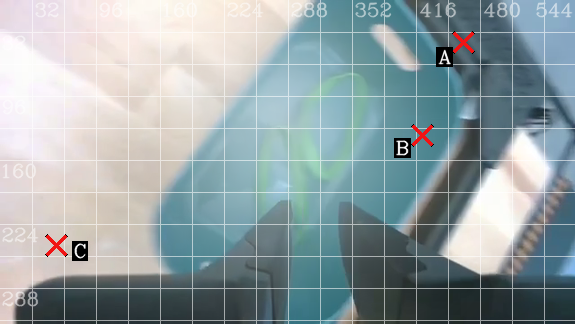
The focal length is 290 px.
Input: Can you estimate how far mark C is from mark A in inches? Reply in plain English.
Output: Roughly 11.0 inches in a straight line.
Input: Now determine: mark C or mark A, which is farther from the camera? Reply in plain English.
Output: I'd go with mark A.
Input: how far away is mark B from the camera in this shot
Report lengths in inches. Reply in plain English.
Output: 6.7 inches, roughly.
